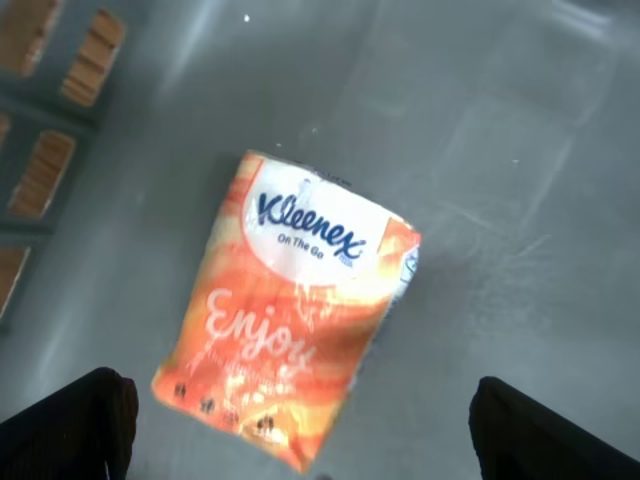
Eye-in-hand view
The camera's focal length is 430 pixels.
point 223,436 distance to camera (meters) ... 0.145
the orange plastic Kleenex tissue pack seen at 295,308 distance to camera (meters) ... 0.111
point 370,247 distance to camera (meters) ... 0.112
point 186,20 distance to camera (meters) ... 0.136
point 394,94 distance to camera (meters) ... 0.137
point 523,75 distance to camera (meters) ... 0.134
